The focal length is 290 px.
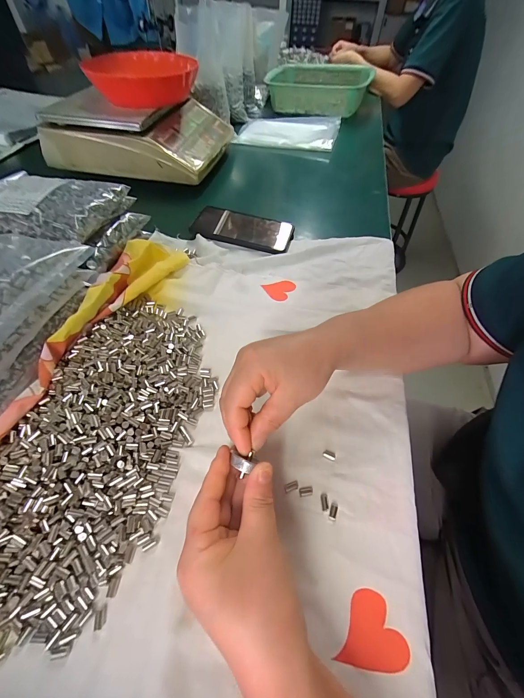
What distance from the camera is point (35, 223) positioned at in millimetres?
335

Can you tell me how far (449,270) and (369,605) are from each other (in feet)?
6.236

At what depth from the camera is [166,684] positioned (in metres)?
0.185

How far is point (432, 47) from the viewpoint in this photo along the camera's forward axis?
2.767ft

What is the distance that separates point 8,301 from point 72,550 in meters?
0.216

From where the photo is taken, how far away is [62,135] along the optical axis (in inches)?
20.83

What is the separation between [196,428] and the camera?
0.946 ft

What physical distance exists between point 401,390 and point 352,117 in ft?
2.915

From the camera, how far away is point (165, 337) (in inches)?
13.57

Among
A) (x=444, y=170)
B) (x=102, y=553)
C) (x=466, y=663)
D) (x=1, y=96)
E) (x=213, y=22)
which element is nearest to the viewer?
(x=102, y=553)

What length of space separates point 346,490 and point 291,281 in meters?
0.277

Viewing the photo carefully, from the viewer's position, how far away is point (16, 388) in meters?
0.281

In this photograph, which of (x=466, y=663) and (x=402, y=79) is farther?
(x=402, y=79)

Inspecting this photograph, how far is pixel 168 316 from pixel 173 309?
1.3 cm

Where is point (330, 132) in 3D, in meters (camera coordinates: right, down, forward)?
(0.176, -0.561, 0.751)

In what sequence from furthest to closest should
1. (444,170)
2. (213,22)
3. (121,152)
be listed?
(444,170) → (213,22) → (121,152)

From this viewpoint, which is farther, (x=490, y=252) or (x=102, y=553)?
(x=490, y=252)

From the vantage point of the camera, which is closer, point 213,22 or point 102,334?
point 102,334

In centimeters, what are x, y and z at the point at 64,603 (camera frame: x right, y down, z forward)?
(-14.0, 18.1, 20.6)

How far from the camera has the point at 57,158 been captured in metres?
0.574

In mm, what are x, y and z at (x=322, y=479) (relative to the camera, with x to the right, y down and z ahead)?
(54, 117, 261)

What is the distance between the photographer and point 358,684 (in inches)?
7.30

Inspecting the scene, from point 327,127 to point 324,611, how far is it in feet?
3.123
